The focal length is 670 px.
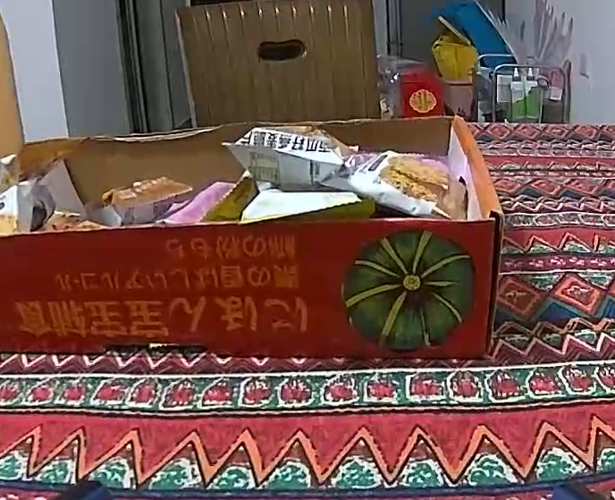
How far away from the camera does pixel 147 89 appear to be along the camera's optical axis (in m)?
3.964

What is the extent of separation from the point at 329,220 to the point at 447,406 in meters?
0.092

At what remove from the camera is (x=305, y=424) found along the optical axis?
263mm

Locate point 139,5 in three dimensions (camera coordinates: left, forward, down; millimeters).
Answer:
(1030, 3832, -1521)

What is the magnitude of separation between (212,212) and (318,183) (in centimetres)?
6.0

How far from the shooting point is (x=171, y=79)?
14.739ft

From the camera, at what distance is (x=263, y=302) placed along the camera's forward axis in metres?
0.301

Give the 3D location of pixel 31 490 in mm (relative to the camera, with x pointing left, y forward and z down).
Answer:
(109, 231, 91)

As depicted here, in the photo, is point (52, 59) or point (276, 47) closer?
point (276, 47)

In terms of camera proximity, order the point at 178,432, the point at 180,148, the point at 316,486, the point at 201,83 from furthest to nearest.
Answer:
the point at 201,83 → the point at 180,148 → the point at 178,432 → the point at 316,486

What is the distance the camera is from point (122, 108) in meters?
3.573

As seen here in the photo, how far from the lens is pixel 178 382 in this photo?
11.82 inches

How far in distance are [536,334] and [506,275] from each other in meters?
0.071

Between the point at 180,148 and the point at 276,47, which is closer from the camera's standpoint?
the point at 180,148

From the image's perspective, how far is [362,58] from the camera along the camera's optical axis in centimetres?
130.6

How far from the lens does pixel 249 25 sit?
4.198 feet

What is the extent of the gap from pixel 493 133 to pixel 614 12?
45.46 inches

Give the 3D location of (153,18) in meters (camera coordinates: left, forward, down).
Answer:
(0.992, 4.048, -1.509)

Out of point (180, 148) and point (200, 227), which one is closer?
point (200, 227)

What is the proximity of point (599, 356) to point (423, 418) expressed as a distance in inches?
3.93

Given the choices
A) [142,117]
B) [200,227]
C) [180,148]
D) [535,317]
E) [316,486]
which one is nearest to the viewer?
[316,486]

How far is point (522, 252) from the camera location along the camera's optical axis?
16.35 inches

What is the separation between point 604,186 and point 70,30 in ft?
9.378
